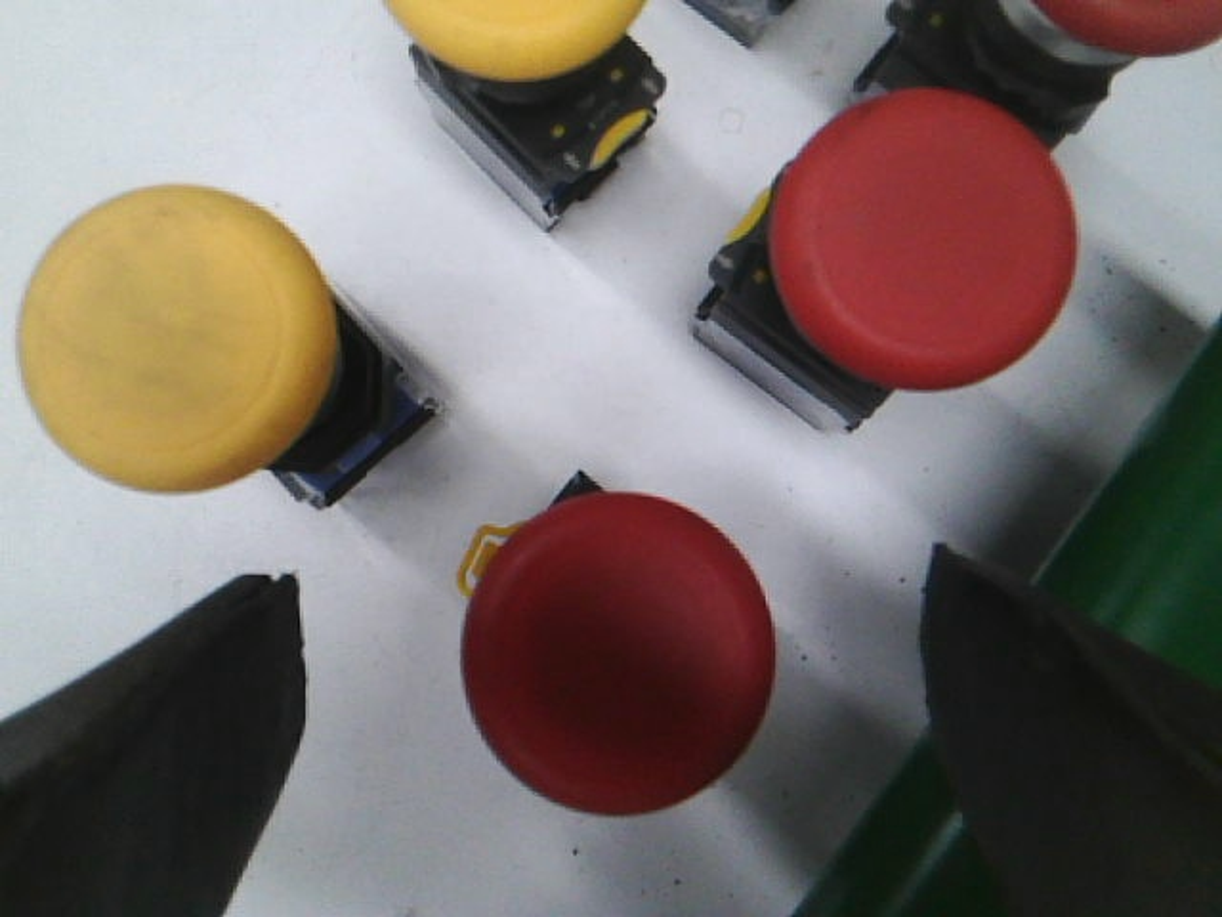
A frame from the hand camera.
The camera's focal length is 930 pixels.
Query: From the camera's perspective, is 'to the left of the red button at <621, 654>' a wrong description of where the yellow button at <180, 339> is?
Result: No.
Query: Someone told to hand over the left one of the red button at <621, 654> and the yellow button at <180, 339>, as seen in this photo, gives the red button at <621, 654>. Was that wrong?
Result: Yes.
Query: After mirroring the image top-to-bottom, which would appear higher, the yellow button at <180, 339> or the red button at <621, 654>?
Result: The red button.
